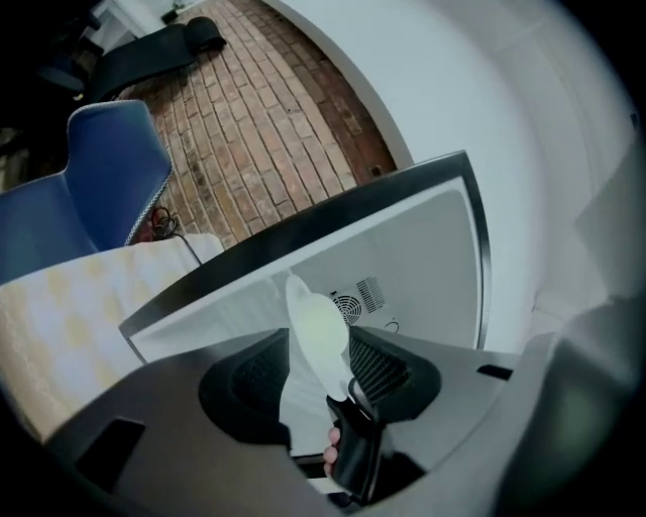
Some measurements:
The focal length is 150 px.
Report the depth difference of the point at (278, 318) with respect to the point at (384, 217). 22.8 cm
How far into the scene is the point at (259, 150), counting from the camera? 43.4 cm
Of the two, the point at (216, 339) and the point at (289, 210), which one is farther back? the point at (289, 210)
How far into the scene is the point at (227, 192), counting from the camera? 45.0 cm
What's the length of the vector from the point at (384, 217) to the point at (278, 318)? 31.6 cm
